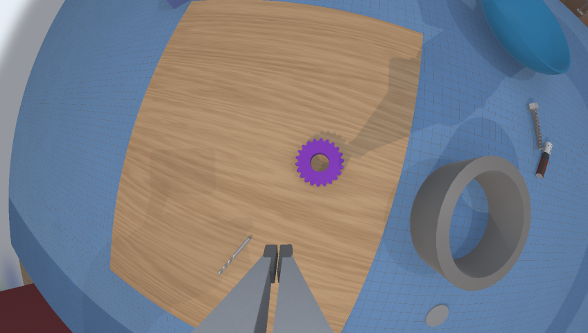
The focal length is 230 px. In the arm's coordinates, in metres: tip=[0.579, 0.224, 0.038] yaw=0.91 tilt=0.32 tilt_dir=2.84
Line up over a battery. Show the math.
Battery: pixel (543, 160)
Spot straight below the gripper: (296, 226)
Offset right in the image ≈ 0.267 m
Offset up in the image ≈ 0.043 m
Image right, in the arm's axes = (cos(yaw), sin(yaw)) = (cos(0.91), sin(0.91)) = (0.614, 0.790)
Image up, in the arm's axes = (-sin(yaw), cos(yaw)) = (-0.790, 0.614)
Move = offset right × image right + offset up × image up = 0.267 × (0.614, 0.790) + 0.043 × (-0.790, 0.614) = (0.130, 0.237) m
Target = tip + move = (0.579, 0.224) + (0.130, 0.237) = (0.709, 0.461) m
Distance to move = √(0.130² + 0.237²) = 0.270 m
Already lined up (within 0.02 m)? 0.270 ≥ 0.02, so no
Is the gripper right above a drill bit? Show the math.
Drill bit: pixel (235, 254)
Spot straight below the gripper: (296, 226)
Offset right in the image ≈ -0.051 m
Offset up in the image ≈ -0.023 m
Image right, in the arm's axes = (cos(yaw), sin(yaw)) = (cos(0.91), sin(0.91)) = (0.614, 0.790)
Image up, in the arm's axes = (-sin(yaw), cos(yaw)) = (-0.790, 0.614)
Move = offset right × image right + offset up × image up = -0.051 × (0.614, 0.790) + (-0.023) × (-0.790, 0.614) = (-0.013, -0.054) m
Target = tip + move = (0.579, 0.224) + (-0.013, -0.054) = (0.566, 0.170) m
Distance to move = √((-0.013)² + (-0.054)²) = 0.056 m
Lined up (within 0.02 m)? 0.056 ≥ 0.02, so no
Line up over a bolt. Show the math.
Bolt: pixel (536, 124)
Spot straight below the gripper: (296, 226)
Offset right in the image ≈ 0.262 m
Offset up in the image ≈ 0.081 m
Image right, in the arm's axes = (cos(yaw), sin(yaw)) = (cos(0.91), sin(0.91)) = (0.614, 0.790)
Image up, in the arm's axes = (-sin(yaw), cos(yaw)) = (-0.790, 0.614)
Move = offset right × image right + offset up × image up = 0.262 × (0.614, 0.790) + 0.081 × (-0.790, 0.614) = (0.097, 0.257) m
Target = tip + move = (0.579, 0.224) + (0.097, 0.257) = (0.676, 0.481) m
Distance to move = √(0.097² + 0.257²) = 0.275 m
Already lined up (within 0.02 m)? 0.275 ≥ 0.02, so no
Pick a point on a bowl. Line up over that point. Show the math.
Bowl: pixel (516, 43)
Spot straight below the gripper: (296, 226)
Offset right in the image ≈ 0.220 m
Offset up in the image ≈ 0.152 m
Image right, in the arm's axes = (cos(yaw), sin(yaw)) = (cos(0.91), sin(0.91)) = (0.614, 0.790)
Image up, in the arm's axes = (-sin(yaw), cos(yaw)) = (-0.790, 0.614)
Move = offset right × image right + offset up × image up = 0.220 × (0.614, 0.790) + 0.152 × (-0.790, 0.614) = (0.015, 0.267) m
Target = tip + move = (0.579, 0.224) + (0.015, 0.267) = (0.594, 0.491) m
Distance to move = √(0.015² + 0.267²) = 0.267 m
Already lined up (within 0.02 m)? 0.267 ≥ 0.02, so no
